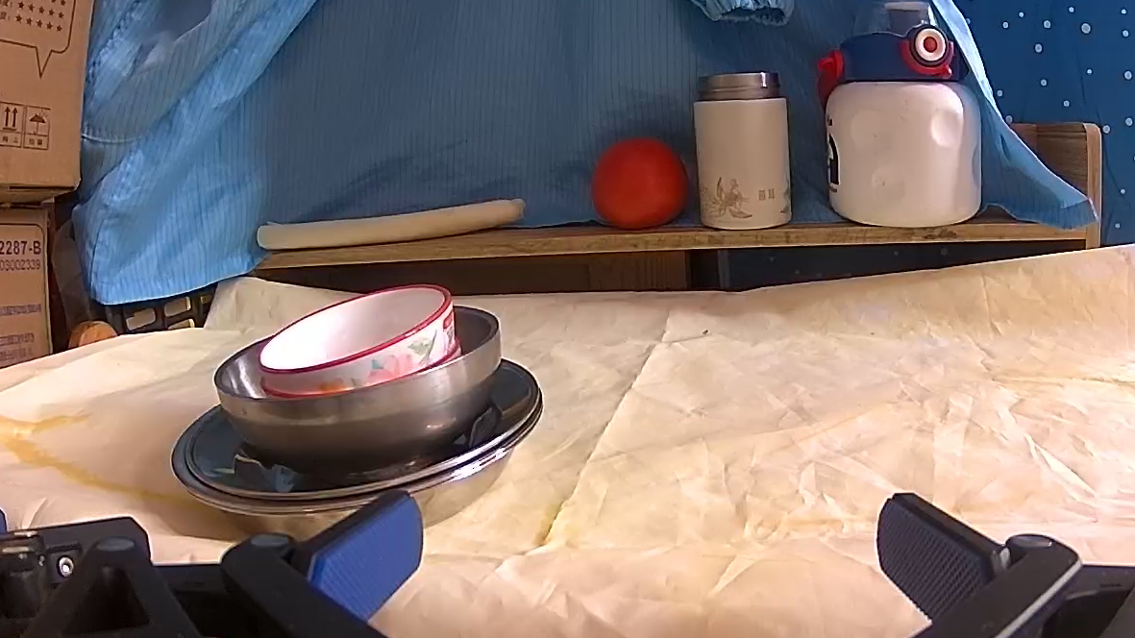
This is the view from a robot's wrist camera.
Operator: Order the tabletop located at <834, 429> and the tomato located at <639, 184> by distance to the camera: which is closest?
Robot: I'd say the tabletop.
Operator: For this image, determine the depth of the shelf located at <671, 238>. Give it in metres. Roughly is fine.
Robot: 0.49 metres or so.
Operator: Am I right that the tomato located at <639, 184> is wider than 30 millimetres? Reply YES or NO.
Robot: YES
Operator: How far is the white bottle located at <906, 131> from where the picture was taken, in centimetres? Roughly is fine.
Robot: I'd estimate 43 centimetres.
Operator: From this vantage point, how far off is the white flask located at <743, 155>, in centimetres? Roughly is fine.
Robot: Estimated at 47 centimetres.
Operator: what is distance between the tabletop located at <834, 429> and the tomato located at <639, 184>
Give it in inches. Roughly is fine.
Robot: I get 10 inches.
